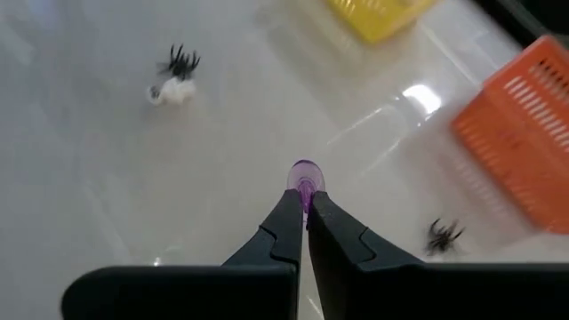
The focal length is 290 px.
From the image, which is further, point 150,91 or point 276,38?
point 276,38

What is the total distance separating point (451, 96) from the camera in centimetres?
28.9

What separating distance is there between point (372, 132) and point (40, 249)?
0.25m

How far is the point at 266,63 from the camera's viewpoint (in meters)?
0.25

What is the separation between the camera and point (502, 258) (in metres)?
0.24

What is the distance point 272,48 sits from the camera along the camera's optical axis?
261 mm

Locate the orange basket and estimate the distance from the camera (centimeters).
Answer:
(521, 124), 21.2 centimeters

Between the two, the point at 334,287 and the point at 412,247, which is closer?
the point at 334,287

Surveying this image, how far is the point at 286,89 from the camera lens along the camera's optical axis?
24.9 cm

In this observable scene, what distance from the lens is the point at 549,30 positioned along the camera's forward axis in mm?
334

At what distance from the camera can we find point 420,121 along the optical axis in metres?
0.27

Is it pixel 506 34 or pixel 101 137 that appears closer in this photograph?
pixel 101 137

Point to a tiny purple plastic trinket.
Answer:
[306, 174]

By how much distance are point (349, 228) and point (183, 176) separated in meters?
0.15

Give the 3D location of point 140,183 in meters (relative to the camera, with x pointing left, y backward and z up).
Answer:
(0.097, -0.196, -0.016)

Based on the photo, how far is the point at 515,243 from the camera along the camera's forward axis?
0.804 ft

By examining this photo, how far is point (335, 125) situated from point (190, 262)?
15.4 cm

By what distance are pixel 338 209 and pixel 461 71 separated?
298 mm

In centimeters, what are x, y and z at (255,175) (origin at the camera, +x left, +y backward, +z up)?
(2.1, -21.6, -1.2)
